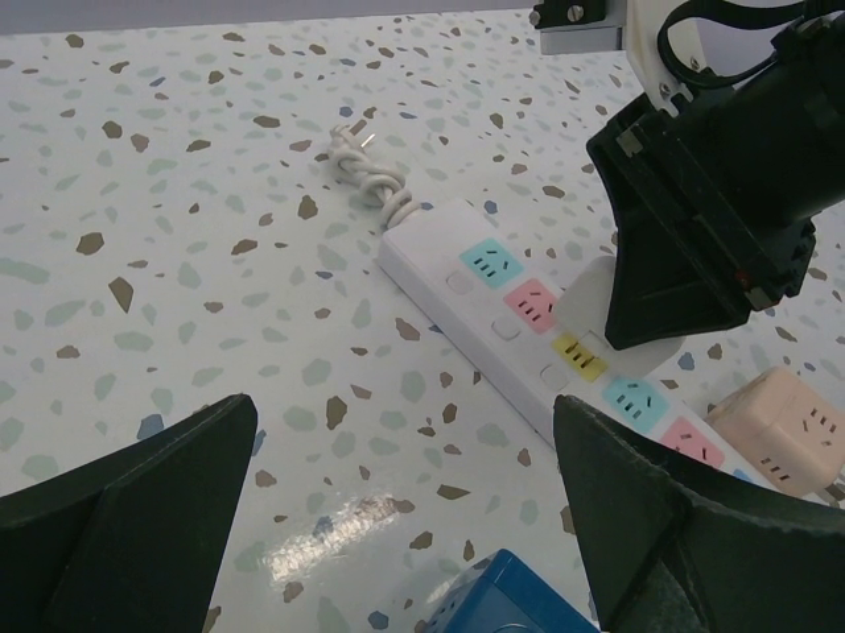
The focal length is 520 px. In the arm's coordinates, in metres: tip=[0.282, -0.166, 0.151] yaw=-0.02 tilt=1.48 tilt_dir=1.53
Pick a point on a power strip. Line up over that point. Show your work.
Power strip: at (446, 257)
Spot straight below the gripper: (355, 532)
Gap right in the picture ≈ 0.044 m
Gap up in the picture ≈ 0.167 m
Picture right, in the arm's axes = (cos(yaw), sin(yaw)) = (cos(-0.02), sin(-0.02)) = (1.000, -0.020)
Picture up, in the arm's axes = (-sin(yaw), cos(yaw)) = (0.020, 1.000)
Move = gap right * picture right + gap up * picture up = 0.044 * (1.000, -0.020) + 0.167 * (0.020, 1.000) = (0.047, 0.166) m
Target = tip + move = (0.282, -0.166) + (0.047, 0.166) = (0.329, 0.000) m
Length of the move = sqrt(0.047^2 + 0.166^2) = 0.173 m
Lined up already (within 0.02 m)? 0.173 >= 0.02, so no
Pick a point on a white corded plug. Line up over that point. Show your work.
White corded plug: at (379, 183)
Spot straight below the gripper: (355, 532)
Gap right in the picture ≈ -0.004 m
Gap up in the picture ≈ 0.234 m
Picture right, in the arm's axes = (cos(yaw), sin(yaw)) = (cos(-0.02), sin(-0.02)) = (1.000, -0.020)
Picture up, in the arm's axes = (-sin(yaw), cos(yaw)) = (0.020, 1.000)
Move = gap right * picture right + gap up * picture up = -0.004 * (1.000, -0.020) + 0.234 * (0.020, 1.000) = (0.001, 0.234) m
Target = tip + move = (0.282, -0.166) + (0.001, 0.234) = (0.283, 0.068) m
Length of the move = sqrt(0.001^2 + 0.234^2) = 0.234 m
Lined up already (within 0.02 m)? 0.234 >= 0.02, so no
